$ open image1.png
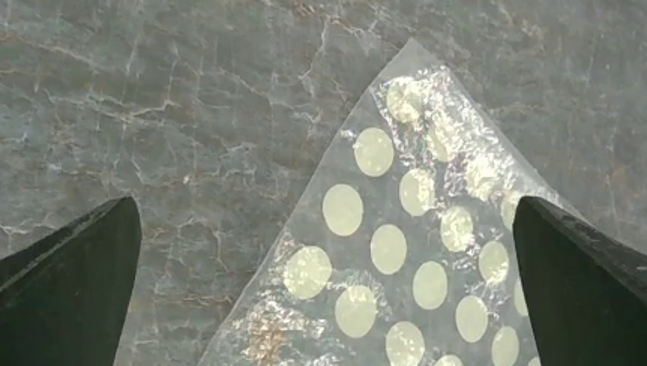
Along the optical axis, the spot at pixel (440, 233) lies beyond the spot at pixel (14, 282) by 0.323 meters.
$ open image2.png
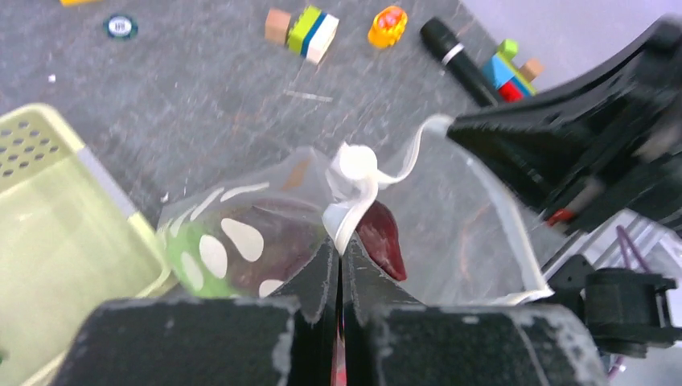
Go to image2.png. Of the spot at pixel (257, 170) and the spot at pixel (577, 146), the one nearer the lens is the spot at pixel (577, 146).
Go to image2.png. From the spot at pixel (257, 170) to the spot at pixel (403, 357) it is 0.425 meters.
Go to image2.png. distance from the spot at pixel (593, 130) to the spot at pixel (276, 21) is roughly 0.443 meters
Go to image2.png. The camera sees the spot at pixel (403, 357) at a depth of 0.030 meters.
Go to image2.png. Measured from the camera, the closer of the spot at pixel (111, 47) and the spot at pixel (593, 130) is the spot at pixel (593, 130).
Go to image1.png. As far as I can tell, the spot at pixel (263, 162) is 0.348 meters from the camera.
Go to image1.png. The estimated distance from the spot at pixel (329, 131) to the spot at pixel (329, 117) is 0.008 meters.
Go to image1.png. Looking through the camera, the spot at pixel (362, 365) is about 0.380 meters away.
